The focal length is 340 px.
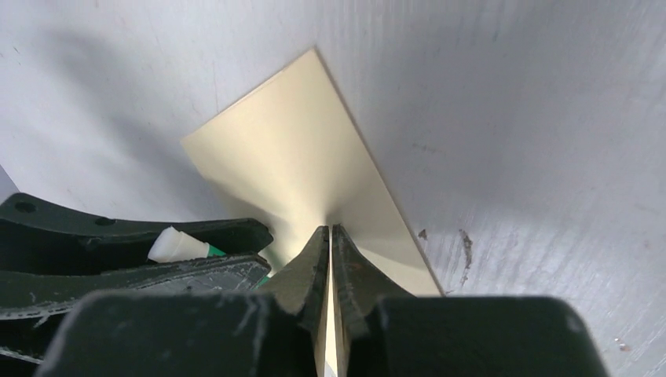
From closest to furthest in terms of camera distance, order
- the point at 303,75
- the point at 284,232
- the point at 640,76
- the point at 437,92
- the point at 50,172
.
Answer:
the point at 640,76
the point at 437,92
the point at 303,75
the point at 284,232
the point at 50,172

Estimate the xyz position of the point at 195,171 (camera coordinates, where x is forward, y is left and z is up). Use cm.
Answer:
(19.9, 8.1, 1.2)

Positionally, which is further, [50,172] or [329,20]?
[50,172]

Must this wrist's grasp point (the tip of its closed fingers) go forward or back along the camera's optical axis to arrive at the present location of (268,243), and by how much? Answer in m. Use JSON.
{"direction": "forward", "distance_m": 0.039}

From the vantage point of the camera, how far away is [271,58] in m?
0.13

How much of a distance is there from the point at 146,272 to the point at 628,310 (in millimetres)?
178

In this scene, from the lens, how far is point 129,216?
0.986ft

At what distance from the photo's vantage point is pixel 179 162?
204 millimetres

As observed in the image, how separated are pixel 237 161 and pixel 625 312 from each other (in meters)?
0.16

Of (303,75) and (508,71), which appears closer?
(508,71)

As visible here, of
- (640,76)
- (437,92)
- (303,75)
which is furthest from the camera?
(303,75)

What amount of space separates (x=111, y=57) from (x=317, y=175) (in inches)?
5.42

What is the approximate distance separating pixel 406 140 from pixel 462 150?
0.02 meters

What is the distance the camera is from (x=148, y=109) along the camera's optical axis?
192 mm

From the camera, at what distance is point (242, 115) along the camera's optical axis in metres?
0.15

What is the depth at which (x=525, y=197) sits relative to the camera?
103 millimetres

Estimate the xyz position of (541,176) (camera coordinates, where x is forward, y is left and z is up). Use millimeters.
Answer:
(97, -60, 4)

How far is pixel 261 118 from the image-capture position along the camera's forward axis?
146 millimetres

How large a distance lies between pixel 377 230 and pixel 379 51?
0.07 m

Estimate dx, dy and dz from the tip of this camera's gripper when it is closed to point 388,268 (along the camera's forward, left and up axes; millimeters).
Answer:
(3, -26, -17)

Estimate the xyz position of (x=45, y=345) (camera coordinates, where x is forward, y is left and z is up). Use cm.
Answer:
(13.6, 11.7, -6.3)

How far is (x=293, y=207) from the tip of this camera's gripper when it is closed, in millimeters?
27

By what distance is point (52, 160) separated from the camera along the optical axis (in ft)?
1.11

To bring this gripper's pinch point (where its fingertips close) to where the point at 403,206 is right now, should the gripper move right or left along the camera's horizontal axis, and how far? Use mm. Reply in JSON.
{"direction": "right", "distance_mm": 28}

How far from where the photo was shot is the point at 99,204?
0.33 m

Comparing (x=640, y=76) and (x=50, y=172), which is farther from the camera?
(x=50, y=172)
